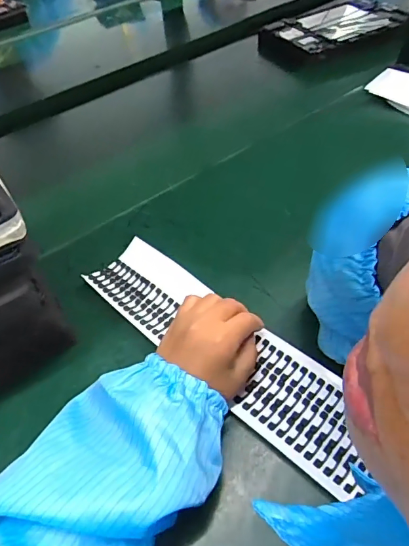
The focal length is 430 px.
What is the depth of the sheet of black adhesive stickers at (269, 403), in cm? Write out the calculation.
Edges: (94, 270), (362, 491)
Actual span ≈ 30.2 cm
Span in pixels = sqrt((362 - 94)^2 + (491 - 270)^2) = 347 px
Depth = focal length * actual span / span in pixels = 430 * 30.2 / 347 = 37.4 cm
